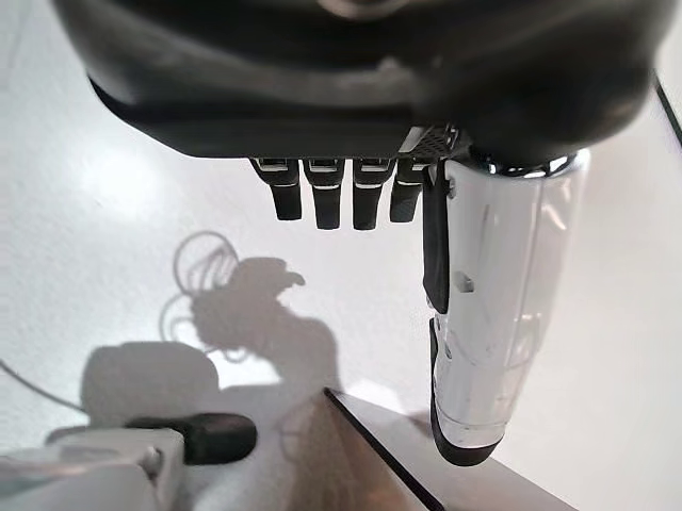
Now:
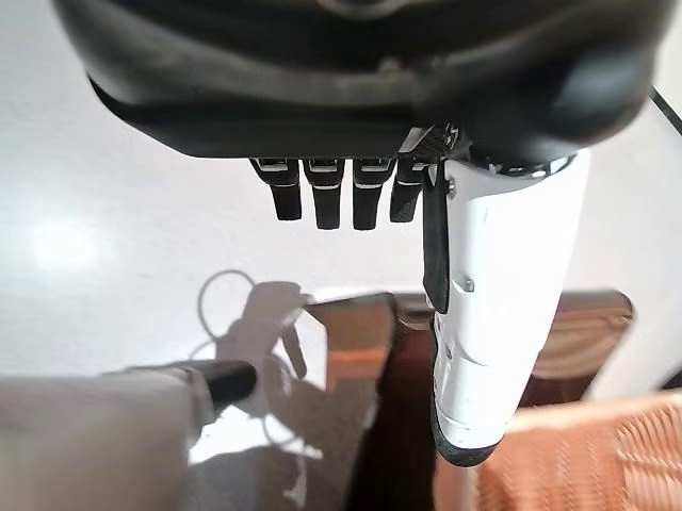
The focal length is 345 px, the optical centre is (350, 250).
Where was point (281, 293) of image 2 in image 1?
[307, 364]
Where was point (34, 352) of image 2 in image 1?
[63, 338]
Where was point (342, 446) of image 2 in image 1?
out of view
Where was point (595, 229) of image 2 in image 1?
[640, 412]
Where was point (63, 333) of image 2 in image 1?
[96, 329]
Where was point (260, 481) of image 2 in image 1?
out of view
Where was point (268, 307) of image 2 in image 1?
[289, 374]
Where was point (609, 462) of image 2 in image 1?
out of view
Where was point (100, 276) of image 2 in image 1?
[152, 285]
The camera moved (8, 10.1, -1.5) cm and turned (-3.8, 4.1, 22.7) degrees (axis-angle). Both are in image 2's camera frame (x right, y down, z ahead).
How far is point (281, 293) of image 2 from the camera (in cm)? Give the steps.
Match in image 1: (307, 364)
Lens distortion: small
Corrected for the turn = (307, 364) rotated by (3.8, -4.1, -22.7) degrees = (326, 353)
Shift in y = 353 − 293 = 60 px
Pixels from centre = 353 − 250 = 103 px
Depth = (focal length × move down − pixels from centre × move ahead) / shift = (345 × 10.1 − 103 × (-1.5)) / 60 = (3484.5 − (-154.5)) / 60 = 3639 / 60 = 60.6 cm
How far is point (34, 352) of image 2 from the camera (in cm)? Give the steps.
Match in image 1: (63, 338)
Lens distortion: small
Corrected for the turn = (63, 338) rotated by (3.8, -4.1, -22.7) degrees = (83, 431)
Shift in y = 431 − 352 = 79 px
Pixels from centre = 431 − 250 = 181 px
Depth = (focal length × move down − pixels from centre × move ahead) / shift = (345 × 10.1 − 181 × (-1.5)) / 79 = (3484.5 − (-271.5)) / 79 = 3756 / 79 = 47.5 cm
